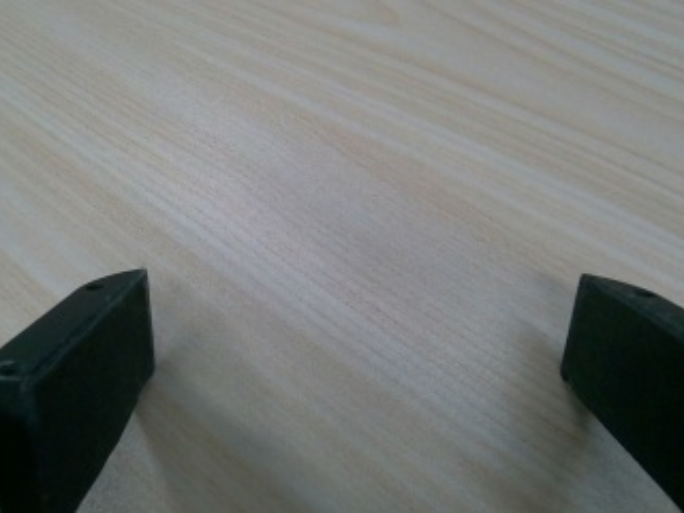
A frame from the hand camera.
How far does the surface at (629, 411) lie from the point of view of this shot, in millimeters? 76 mm
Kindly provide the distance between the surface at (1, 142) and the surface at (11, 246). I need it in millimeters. 36 mm
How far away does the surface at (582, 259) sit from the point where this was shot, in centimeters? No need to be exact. 12 cm
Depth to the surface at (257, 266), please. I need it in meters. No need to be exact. 0.11 m
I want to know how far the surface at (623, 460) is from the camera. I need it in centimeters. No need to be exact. 10 cm
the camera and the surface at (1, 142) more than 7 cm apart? yes
